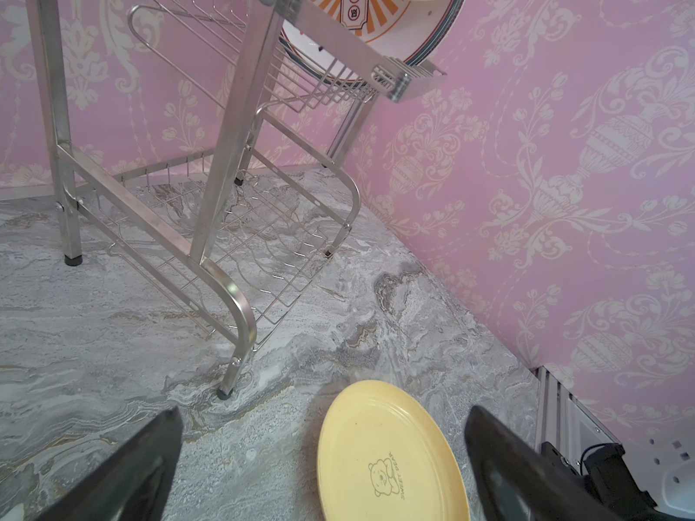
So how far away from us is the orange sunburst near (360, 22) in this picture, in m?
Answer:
0.307 m
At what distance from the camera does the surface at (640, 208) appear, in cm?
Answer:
57.4 cm
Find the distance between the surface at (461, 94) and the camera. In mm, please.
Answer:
671 mm
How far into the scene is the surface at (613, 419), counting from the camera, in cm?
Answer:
68.8 cm
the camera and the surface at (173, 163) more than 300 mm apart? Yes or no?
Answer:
yes
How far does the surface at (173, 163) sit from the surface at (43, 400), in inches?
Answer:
11.3 in
